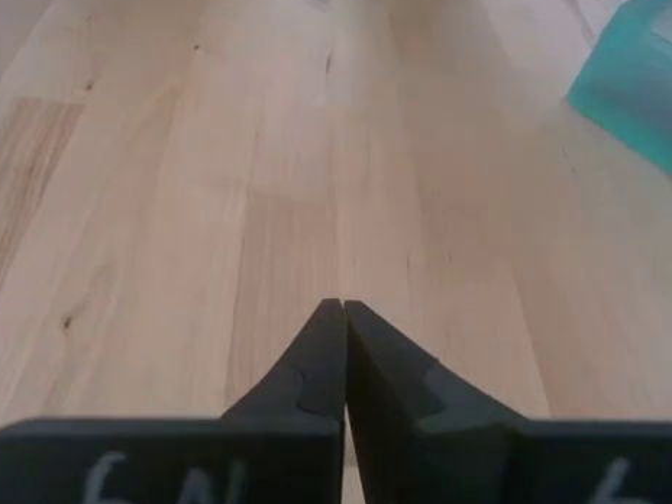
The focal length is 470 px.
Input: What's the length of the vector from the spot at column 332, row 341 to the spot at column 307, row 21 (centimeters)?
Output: 33.2 centimeters
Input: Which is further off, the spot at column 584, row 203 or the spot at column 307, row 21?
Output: The spot at column 307, row 21
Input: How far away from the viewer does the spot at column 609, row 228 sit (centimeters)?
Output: 29.4 centimeters
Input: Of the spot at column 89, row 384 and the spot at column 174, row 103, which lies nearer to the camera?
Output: The spot at column 89, row 384
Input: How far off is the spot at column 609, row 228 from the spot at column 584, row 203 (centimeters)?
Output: 2.1 centimeters
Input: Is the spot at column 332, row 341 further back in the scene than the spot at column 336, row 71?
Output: No
